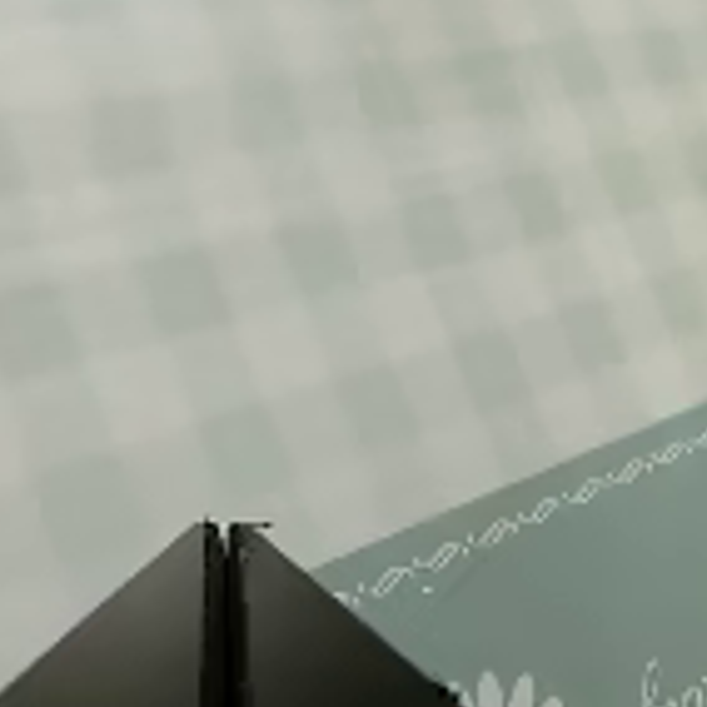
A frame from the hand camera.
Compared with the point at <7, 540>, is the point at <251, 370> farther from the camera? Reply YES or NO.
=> YES
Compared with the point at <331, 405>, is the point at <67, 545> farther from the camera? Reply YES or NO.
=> NO
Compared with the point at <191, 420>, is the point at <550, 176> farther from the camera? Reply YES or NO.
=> YES
